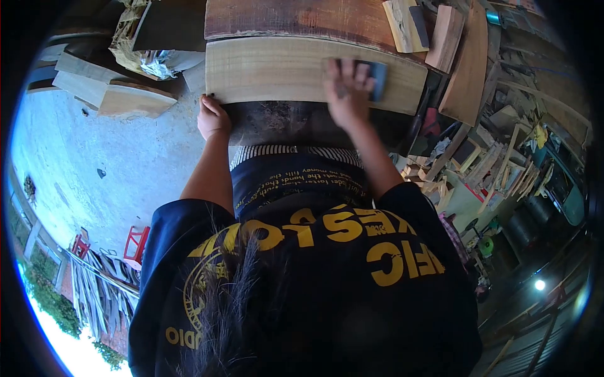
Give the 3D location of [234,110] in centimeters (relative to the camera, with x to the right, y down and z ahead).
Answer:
(-15.9, -18.1, 39.8)

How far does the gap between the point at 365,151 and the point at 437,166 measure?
44.1 cm

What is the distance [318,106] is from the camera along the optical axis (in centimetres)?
42.4

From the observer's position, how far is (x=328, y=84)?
0.352 metres

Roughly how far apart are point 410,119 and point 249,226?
511 mm

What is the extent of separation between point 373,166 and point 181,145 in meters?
1.380

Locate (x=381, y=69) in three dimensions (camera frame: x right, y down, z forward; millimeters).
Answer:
(168, -260, 337)

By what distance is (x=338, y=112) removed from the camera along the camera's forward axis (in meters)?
0.362

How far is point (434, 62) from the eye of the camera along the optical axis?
0.309 meters

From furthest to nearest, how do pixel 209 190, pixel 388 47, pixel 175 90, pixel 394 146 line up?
1. pixel 175 90
2. pixel 394 146
3. pixel 388 47
4. pixel 209 190

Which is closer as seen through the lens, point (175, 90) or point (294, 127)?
point (294, 127)

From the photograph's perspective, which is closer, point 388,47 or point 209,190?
point 209,190

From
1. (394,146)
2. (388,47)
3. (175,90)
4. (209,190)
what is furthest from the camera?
(175,90)

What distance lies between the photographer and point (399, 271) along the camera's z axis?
0.492 ft

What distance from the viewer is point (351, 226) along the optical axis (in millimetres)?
176

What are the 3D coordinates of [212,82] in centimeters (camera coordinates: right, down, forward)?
(-19.4, -22.7, 33.2)

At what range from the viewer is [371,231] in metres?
0.172

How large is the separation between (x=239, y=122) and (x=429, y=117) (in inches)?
19.88

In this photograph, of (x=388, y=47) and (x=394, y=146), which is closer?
(x=388, y=47)

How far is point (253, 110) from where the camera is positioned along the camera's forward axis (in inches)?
15.93

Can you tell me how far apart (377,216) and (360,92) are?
0.303m

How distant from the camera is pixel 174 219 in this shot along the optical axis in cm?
19.8

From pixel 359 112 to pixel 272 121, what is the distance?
20.0 centimetres
